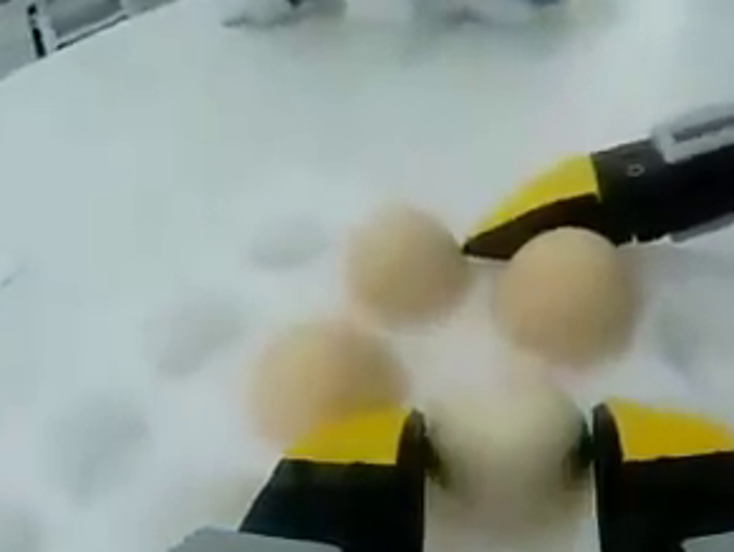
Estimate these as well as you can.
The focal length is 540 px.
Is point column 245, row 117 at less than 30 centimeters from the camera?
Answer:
Nope.
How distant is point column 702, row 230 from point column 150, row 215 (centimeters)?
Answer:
28.6 centimeters.
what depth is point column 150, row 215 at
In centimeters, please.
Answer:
30.2 centimeters.
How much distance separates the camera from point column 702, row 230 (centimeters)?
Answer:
15.9 centimeters.
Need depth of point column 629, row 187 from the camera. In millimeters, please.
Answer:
149 millimeters.
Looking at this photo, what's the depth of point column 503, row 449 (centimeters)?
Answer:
10.6 centimeters.
